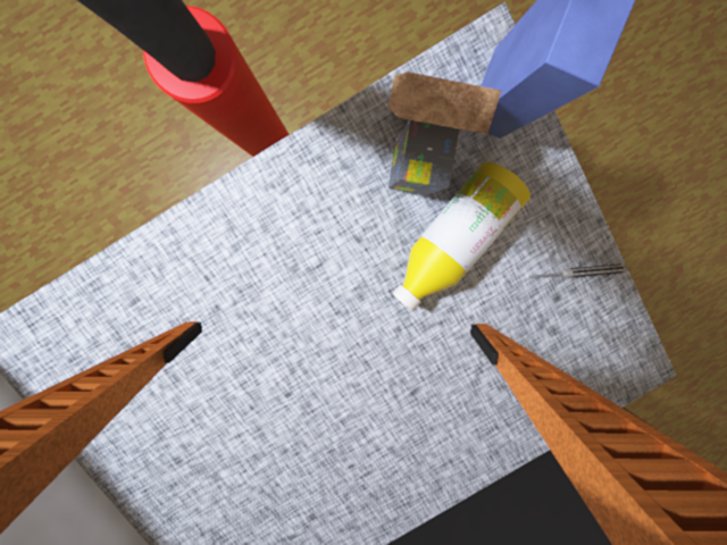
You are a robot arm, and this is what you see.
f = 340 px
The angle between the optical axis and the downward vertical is 9°.
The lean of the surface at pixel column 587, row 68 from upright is 90°.
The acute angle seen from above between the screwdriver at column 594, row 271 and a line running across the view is 4°.
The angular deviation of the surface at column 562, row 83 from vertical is 0°.
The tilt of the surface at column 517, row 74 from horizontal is 90°.
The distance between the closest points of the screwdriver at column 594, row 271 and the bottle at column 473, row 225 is 7.8 centimetres.
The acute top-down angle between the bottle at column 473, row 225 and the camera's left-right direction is 50°.
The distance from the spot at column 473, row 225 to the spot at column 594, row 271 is 18.9 centimetres.
